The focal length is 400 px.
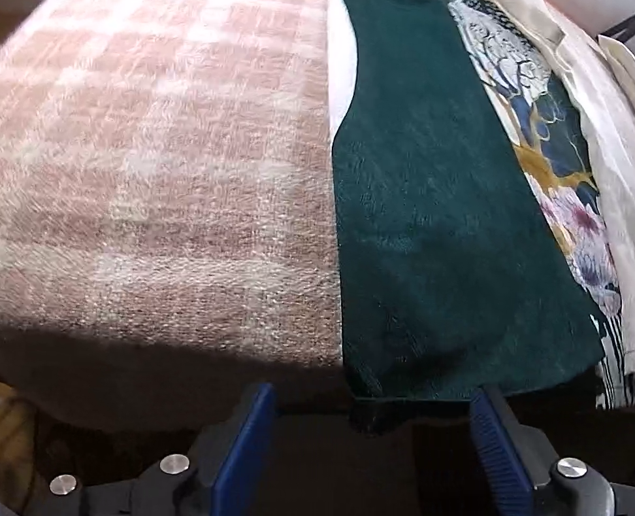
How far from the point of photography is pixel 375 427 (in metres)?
0.128

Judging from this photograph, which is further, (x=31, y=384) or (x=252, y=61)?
(x=252, y=61)

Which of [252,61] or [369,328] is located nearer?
[369,328]

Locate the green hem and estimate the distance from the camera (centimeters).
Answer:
[430,384], 13.0 centimeters

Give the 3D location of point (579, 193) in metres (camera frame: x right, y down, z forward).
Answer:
(0.166, -0.044, 0.215)

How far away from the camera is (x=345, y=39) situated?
0.192m

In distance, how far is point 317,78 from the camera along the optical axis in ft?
0.576

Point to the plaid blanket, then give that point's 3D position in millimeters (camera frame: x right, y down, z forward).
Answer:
(137, 123), at (-71, -52, 139)

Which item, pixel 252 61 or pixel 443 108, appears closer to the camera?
pixel 252 61

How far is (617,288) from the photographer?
0.628 ft

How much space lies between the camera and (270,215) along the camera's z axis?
140 millimetres

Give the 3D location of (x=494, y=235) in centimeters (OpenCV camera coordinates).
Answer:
(7.8, -1.1, 16.5)

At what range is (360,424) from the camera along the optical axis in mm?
127

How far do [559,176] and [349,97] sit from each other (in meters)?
0.141

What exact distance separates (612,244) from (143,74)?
10.94 inches

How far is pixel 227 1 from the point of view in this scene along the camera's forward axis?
0.184 meters

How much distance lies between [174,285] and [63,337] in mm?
41

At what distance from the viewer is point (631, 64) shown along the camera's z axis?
397mm

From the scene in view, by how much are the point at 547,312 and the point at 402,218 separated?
81 mm

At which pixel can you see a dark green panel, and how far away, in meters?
(431, 195), 0.162 meters
